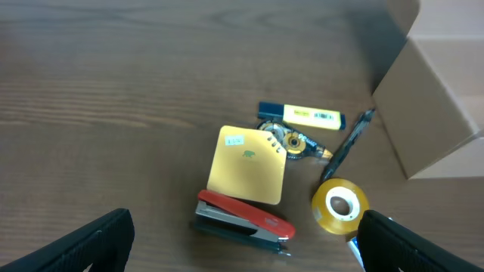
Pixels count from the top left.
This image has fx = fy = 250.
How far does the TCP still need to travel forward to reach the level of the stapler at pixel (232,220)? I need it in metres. 0.109 metres
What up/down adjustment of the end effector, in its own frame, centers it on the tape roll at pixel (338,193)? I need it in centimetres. down by 9.7 centimetres
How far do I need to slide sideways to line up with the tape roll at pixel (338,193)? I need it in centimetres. right by 10.1 centimetres
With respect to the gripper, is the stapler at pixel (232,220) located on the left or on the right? left
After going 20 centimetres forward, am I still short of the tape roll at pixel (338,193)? no
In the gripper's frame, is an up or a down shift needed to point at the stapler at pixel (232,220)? down
